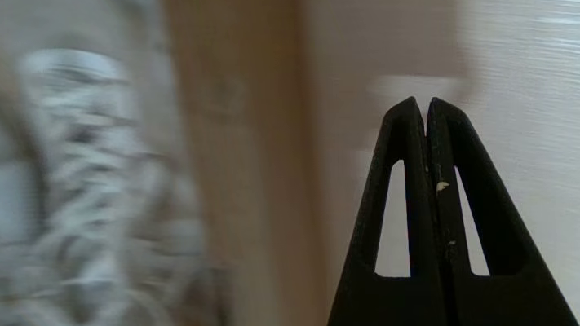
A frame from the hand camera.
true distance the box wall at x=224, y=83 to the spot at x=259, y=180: 48 millimeters.
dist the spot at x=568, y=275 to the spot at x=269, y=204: 170 millimeters.
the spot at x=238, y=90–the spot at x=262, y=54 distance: 24 millimeters.
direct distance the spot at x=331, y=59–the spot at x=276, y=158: 65 millimeters.
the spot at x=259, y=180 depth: 237 millimeters.
